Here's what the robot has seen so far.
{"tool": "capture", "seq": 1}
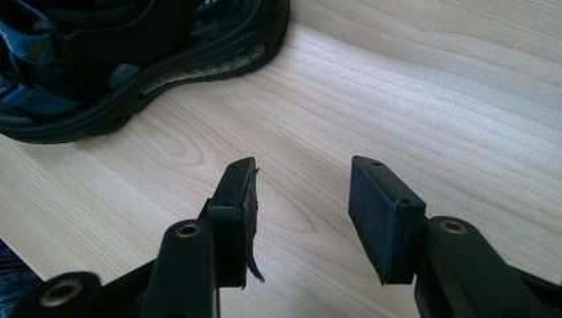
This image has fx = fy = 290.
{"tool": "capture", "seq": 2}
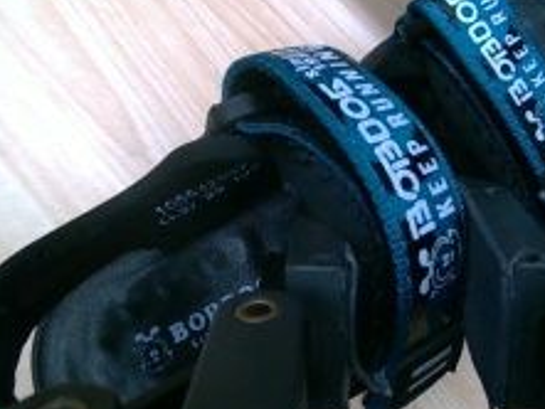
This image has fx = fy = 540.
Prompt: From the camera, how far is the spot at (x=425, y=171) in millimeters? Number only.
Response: 81

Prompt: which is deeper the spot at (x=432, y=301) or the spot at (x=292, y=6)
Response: spot at (x=292, y=6)

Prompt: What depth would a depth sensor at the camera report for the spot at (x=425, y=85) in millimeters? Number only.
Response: 110

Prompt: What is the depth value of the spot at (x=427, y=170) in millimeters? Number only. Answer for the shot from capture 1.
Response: 143

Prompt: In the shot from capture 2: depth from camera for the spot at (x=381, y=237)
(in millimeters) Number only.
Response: 79

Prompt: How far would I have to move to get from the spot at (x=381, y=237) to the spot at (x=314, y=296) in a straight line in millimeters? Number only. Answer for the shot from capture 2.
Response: 14

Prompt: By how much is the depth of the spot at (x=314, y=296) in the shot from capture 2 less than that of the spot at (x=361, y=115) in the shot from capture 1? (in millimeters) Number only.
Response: 80

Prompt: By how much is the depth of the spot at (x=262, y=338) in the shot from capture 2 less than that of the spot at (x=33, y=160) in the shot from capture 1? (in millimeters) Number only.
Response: 134

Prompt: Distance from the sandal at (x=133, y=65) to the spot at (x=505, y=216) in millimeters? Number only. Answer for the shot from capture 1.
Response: 203

